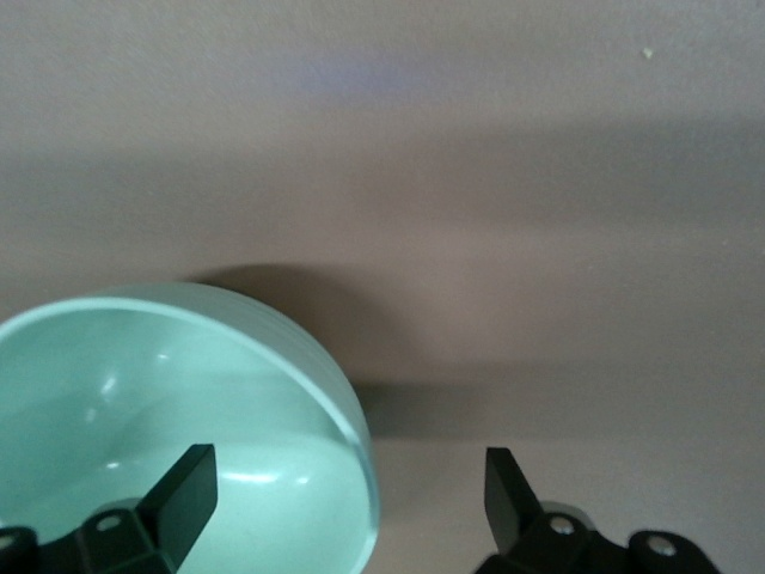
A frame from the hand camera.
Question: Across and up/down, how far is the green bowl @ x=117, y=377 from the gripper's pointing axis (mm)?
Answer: Left: 93 mm, up: 23 mm.

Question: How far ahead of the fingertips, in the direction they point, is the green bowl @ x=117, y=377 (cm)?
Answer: About 1.9 cm.

